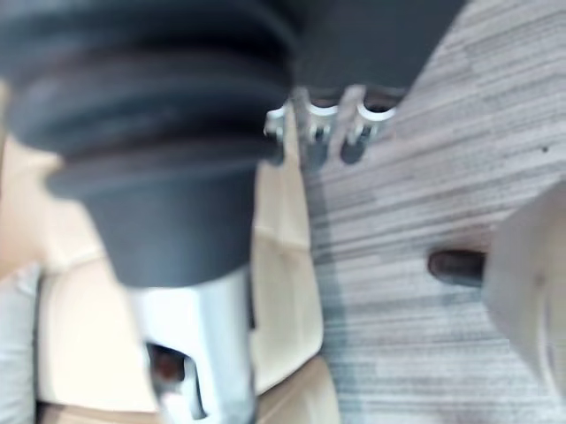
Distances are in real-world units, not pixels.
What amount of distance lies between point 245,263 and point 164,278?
22 mm

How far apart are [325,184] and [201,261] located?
0.642 m

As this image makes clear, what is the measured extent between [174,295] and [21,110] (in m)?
0.050

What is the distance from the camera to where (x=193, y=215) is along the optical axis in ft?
0.201

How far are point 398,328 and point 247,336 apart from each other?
0.609m

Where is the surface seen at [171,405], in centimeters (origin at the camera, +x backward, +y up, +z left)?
(-8.7, -6.0, 3.4)

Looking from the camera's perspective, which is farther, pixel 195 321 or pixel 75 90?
pixel 195 321

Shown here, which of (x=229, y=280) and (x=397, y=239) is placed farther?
(x=397, y=239)

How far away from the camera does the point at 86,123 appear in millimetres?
49

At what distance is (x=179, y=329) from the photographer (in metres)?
0.076

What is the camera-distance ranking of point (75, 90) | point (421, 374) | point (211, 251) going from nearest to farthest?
point (75, 90) < point (211, 251) < point (421, 374)

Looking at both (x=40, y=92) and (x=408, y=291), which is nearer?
(x=40, y=92)

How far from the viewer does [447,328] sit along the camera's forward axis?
55.2 centimetres

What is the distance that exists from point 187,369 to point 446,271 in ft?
1.909

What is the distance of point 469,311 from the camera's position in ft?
1.766

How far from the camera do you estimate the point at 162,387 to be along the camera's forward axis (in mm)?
84

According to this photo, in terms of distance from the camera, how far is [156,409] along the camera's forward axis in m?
0.307

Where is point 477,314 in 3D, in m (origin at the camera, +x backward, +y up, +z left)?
(-0.532, -0.184, -0.403)

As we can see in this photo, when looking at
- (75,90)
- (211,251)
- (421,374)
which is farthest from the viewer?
(421,374)

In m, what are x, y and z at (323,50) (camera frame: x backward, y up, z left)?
(-0.061, 0.039, -0.011)

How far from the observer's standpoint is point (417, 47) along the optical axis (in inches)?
2.42

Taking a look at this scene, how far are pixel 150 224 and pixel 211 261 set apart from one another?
0.056 feet

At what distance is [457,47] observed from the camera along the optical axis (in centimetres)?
57.5
